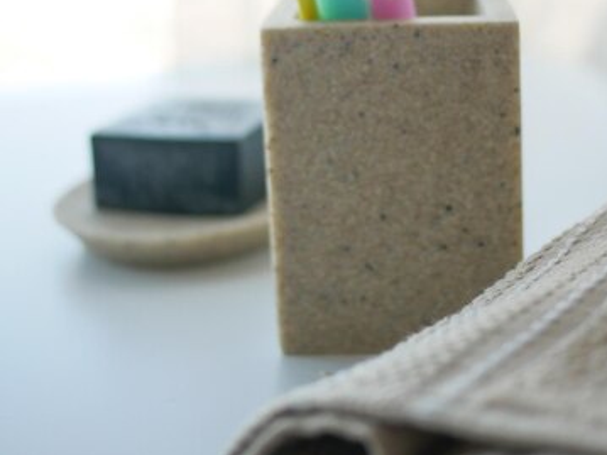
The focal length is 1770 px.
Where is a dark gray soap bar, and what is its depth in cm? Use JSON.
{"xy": [183, 158], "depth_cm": 62.1}
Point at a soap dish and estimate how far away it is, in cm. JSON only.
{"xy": [159, 232], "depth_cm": 61.0}
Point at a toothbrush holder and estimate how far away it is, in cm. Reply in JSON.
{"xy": [389, 166], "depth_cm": 53.5}
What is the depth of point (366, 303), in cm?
54.5
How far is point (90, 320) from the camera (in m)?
0.585
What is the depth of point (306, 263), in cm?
54.2
